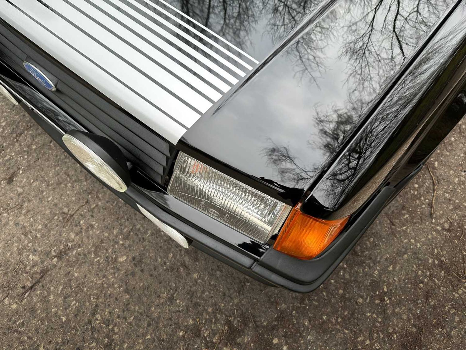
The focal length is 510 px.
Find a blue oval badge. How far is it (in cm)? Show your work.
Pixel: (39, 76)
Edges: (23, 62), (54, 90)
Size in the image = sqrt((54 - 23)**2 + (90 - 62)**2) = 42 px
Physical size ~ 10.8 cm
Depth = focal length * physical size / size in the image = 510 * 10.8 / 42 = 131.1 cm
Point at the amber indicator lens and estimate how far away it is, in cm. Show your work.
Pixel: (307, 234)
Edges: (273, 244), (347, 220)
Size in the image = sqrt((347 - 273)**2 + (244 - 220)**2) = 78 px
Physical size ~ 17.5 cm
Depth = focal length * physical size / size in the image = 510 * 17.5 / 78 = 114.4 cm
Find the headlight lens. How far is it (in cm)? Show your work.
Pixel: (227, 198)
Edges: (174, 171), (280, 226)
Size in the image = sqrt((280 - 174)**2 + (226 - 171)**2) = 119 px
Physical size ~ 27.0 cm
Depth = focal length * physical size / size in the image = 510 * 27.0 / 119 = 115.7 cm
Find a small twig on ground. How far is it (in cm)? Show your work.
Pixel: (434, 191)
Edges: (428, 163), (433, 216)
Size in the image = sqrt((433 - 428)**2 + (216 - 163)**2) = 53 px
Physical size ~ 18.9 cm
Depth = focal length * physical size / size in the image = 510 * 18.9 / 53 = 181.9 cm
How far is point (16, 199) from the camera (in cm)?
171.3
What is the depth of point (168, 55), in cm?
116.4
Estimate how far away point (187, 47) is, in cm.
117.2
